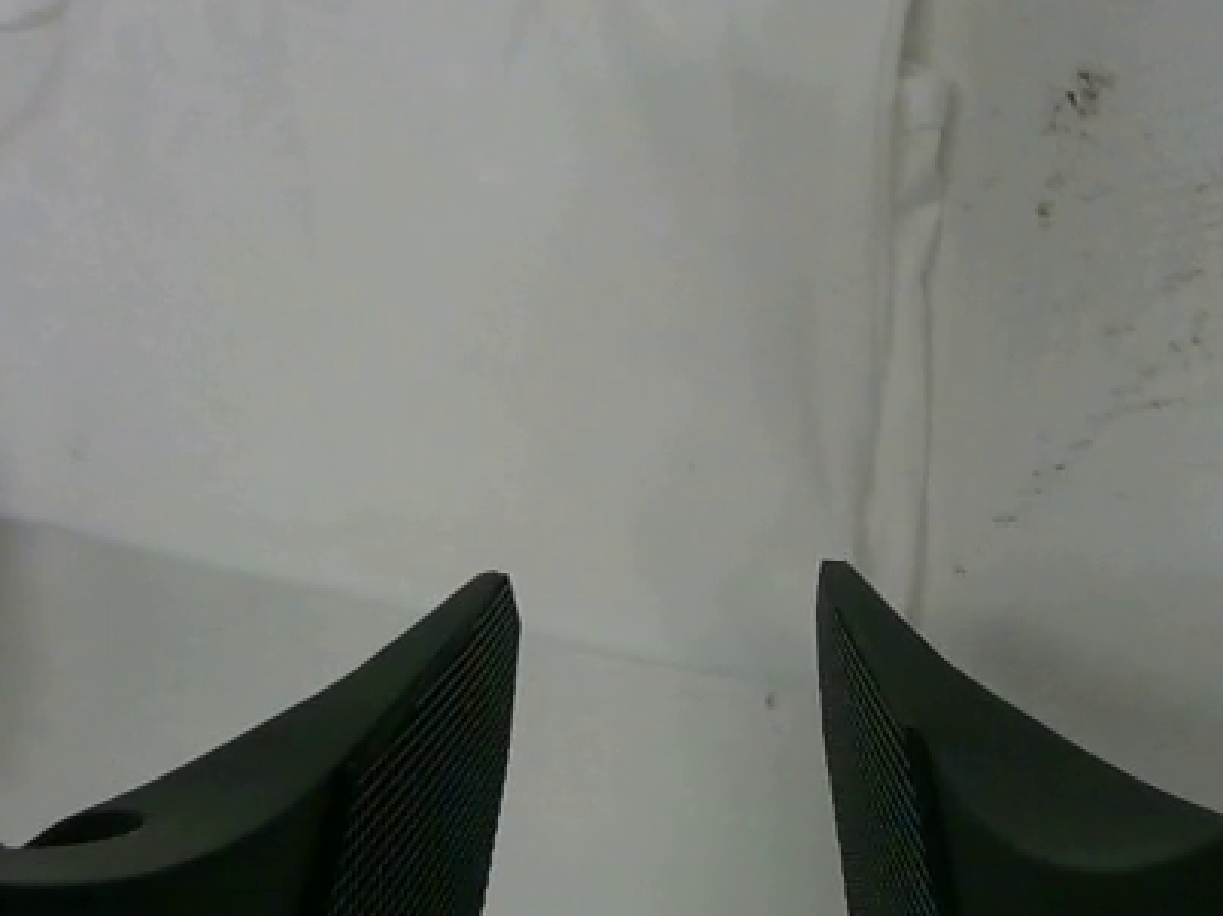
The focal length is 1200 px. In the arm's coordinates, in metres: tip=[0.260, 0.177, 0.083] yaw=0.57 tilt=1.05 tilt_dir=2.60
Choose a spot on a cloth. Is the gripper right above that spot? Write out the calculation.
Cloth: at (426, 201)
Where the gripper would land: (914, 555)
Error right in the image ≈ -0.118 m
Error up in the image ≈ 0.076 m
Image right, in the arm's axes = (cos(yaw), sin(yaw)) = (cos(0.57), sin(0.57)) = (0.842, 0.540)
Image up, in the arm's axes = (-sin(yaw), cos(yaw)) = (-0.540, 0.842)
Move = error right × image right + error up × image up = -0.118 × (0.842, 0.540) + 0.076 × (-0.540, 0.842) = (-0.140, 0.000) m
New position = tip + move = (0.260, 0.177) + (-0.140, 0.000) = (0.120, 0.177) m
Length of the move = √((-0.140)² + 0.000²) = 0.140 m
Lined up (within 0.02 m)? 0.140 ≥ 0.02, so no
